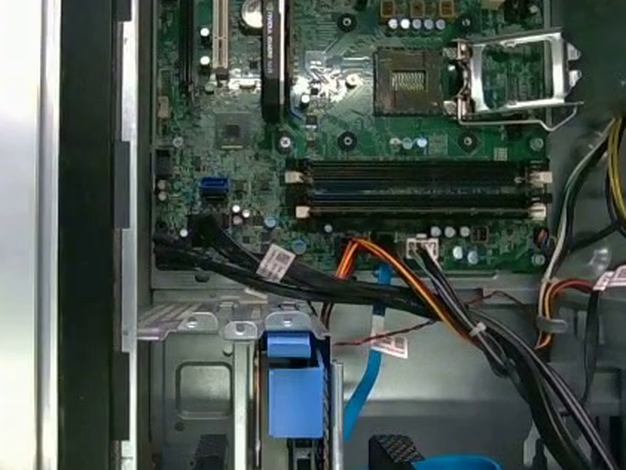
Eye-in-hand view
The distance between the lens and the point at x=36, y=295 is 37.1cm.
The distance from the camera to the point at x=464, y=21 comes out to 37.9cm.
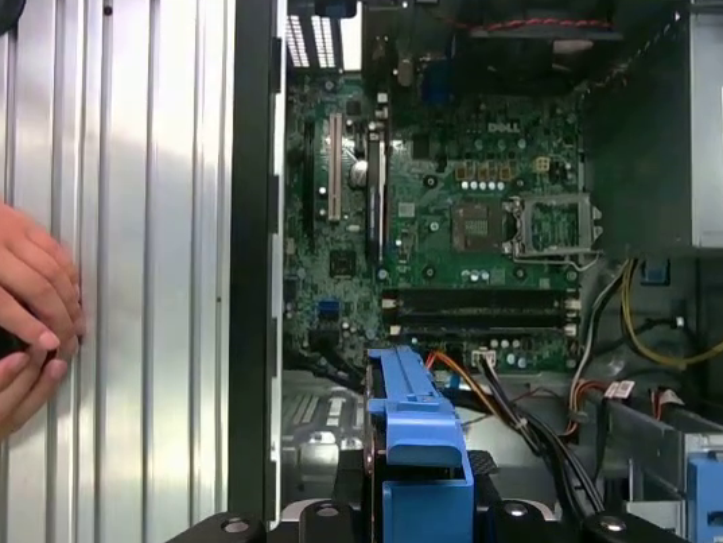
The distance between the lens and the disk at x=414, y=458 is 12.6cm.
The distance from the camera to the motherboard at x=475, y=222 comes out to 43.9cm.
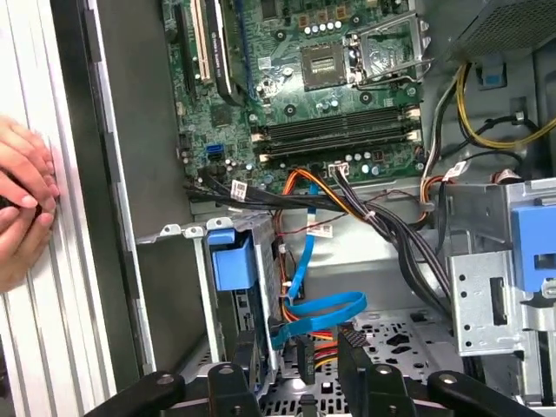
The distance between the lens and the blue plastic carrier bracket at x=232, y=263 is 22.5cm.
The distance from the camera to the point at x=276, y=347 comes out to 18.4cm.
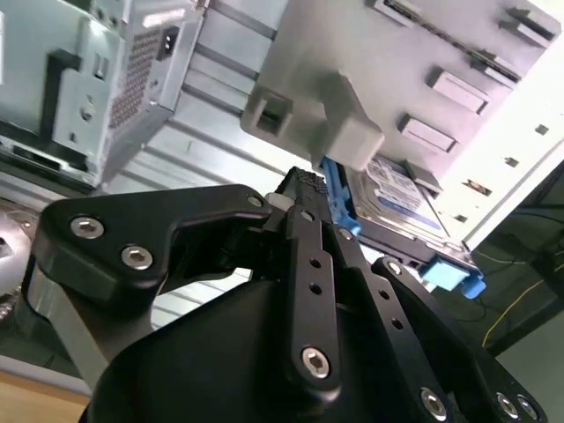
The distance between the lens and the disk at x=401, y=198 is 28.0cm.
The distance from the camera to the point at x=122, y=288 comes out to 6.5cm.
